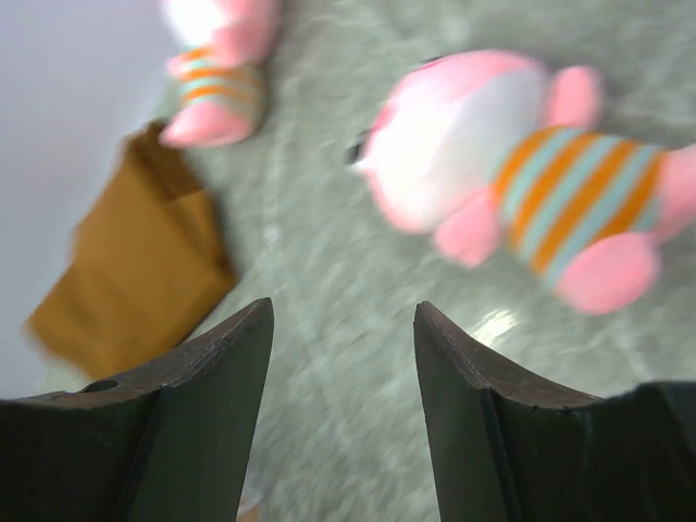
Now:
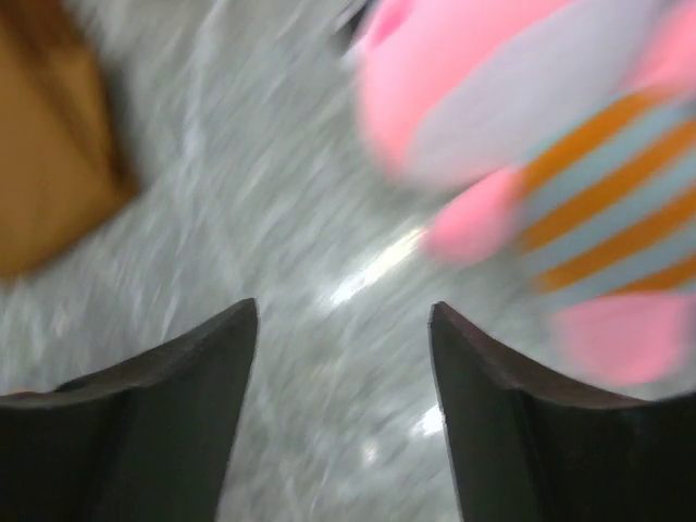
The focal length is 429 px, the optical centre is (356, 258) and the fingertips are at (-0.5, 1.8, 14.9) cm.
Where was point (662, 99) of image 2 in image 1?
[559, 127]
